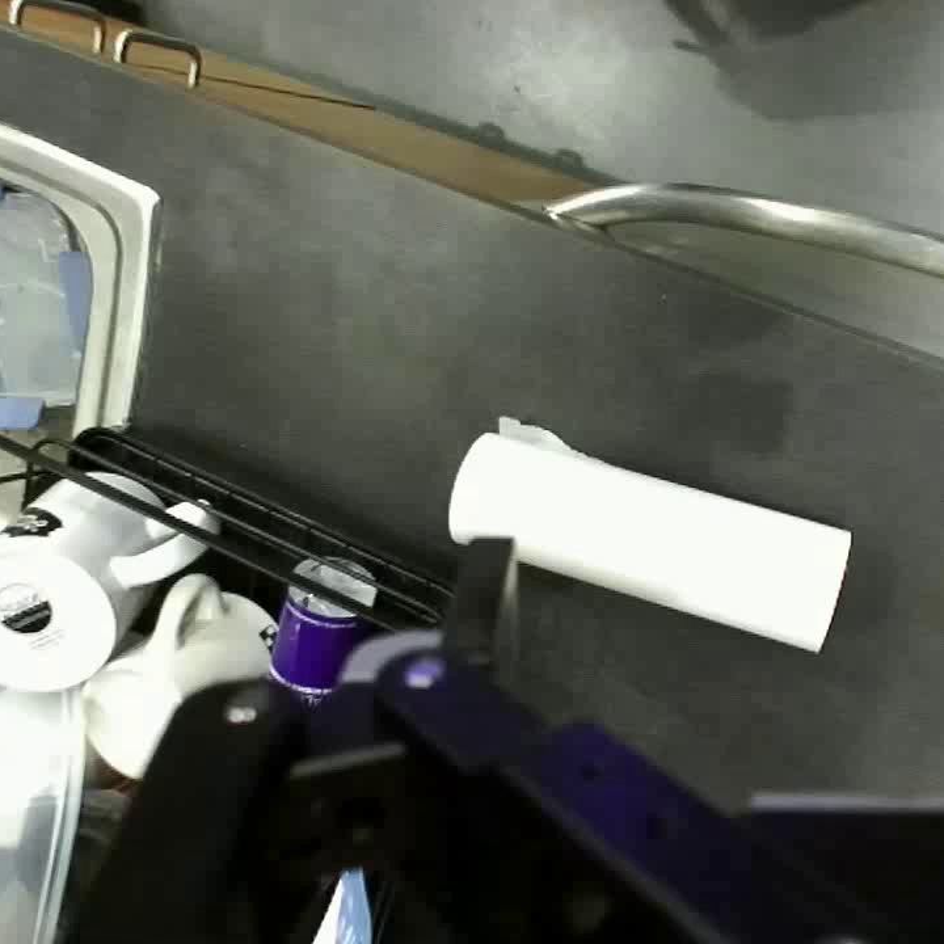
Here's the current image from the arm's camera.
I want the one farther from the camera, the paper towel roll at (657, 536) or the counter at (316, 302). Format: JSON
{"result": "counter"}
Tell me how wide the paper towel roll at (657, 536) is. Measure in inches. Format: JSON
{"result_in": 2.5}
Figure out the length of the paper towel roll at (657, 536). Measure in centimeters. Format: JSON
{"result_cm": 20.7}
